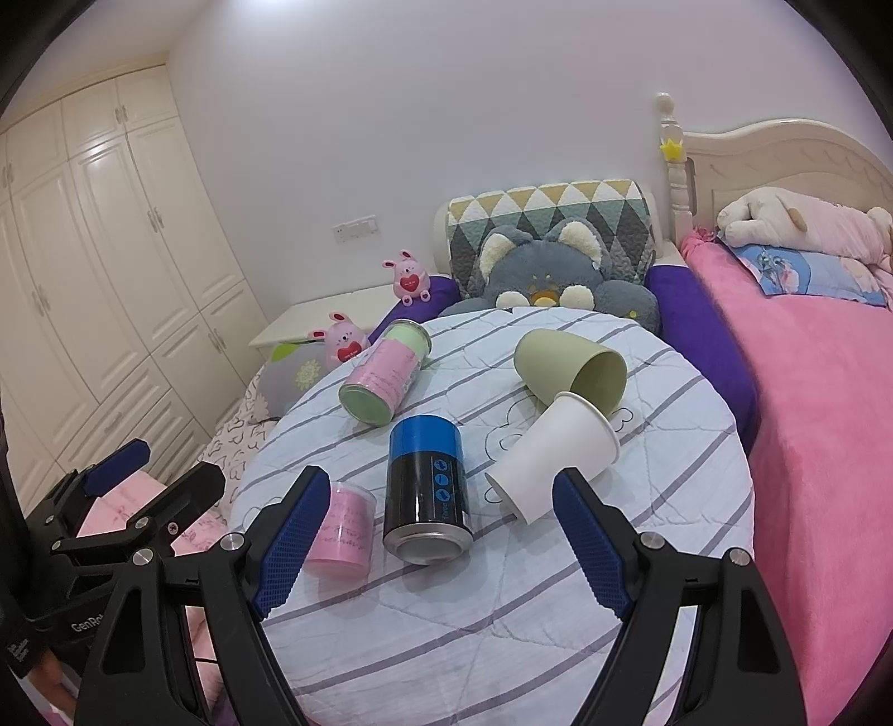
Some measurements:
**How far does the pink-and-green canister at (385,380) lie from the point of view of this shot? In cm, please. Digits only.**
38.2

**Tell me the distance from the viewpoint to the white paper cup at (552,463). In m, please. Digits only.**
0.228

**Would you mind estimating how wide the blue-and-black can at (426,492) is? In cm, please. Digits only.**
6.2

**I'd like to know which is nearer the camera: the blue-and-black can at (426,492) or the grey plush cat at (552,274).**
blue-and-black can

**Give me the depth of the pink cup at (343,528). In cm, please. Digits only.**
24.1

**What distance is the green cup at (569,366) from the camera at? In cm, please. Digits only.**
28.0

